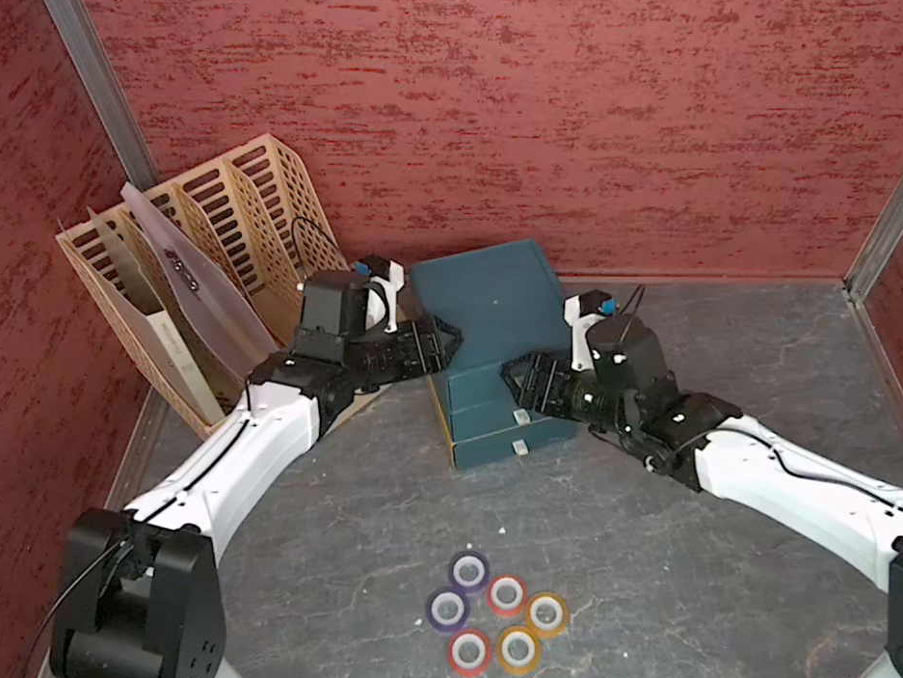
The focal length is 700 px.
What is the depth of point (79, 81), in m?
0.944
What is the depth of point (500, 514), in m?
0.957
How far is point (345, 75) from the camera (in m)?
0.971
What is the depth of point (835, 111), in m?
1.018
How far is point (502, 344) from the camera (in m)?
0.848
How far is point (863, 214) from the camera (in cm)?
116.7
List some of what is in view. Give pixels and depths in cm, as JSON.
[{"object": "white beige paper folder", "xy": [149, 303], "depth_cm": 78.6}]
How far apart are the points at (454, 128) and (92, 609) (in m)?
0.792
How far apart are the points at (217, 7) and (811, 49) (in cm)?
79.1
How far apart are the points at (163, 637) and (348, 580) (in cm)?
46.5
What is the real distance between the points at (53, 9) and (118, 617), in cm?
78.9
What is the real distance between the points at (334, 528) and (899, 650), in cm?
67.2
